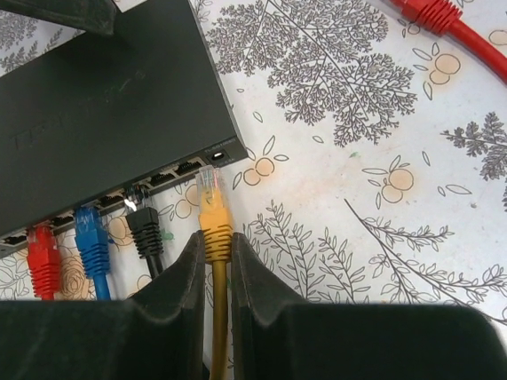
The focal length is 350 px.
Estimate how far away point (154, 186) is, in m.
0.174
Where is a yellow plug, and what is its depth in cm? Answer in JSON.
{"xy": [216, 219], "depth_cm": 14.6}
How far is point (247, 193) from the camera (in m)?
0.170
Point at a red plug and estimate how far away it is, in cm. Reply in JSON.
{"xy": [43, 259], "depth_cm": 17.3}
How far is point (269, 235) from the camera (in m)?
0.161
